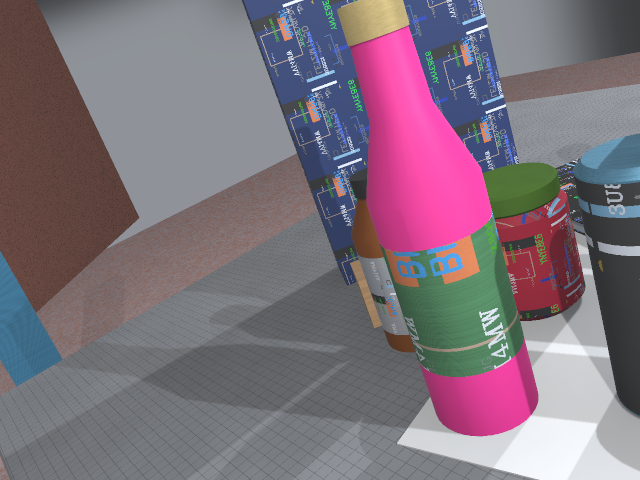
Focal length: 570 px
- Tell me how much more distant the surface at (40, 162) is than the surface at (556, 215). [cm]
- approximately 372.3 cm
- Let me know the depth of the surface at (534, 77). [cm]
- approximately 508.5 cm
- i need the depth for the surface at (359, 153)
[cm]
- approximately 51.3 cm
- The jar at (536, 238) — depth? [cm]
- approximately 36.5 cm
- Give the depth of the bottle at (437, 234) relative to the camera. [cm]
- approximately 27.0 cm
